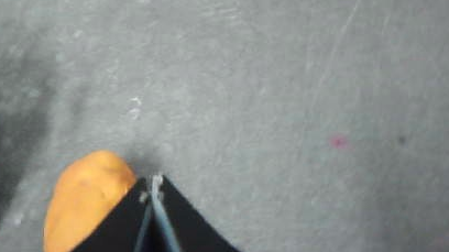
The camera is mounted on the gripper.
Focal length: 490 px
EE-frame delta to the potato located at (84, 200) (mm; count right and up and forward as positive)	(-41, -96, +140)
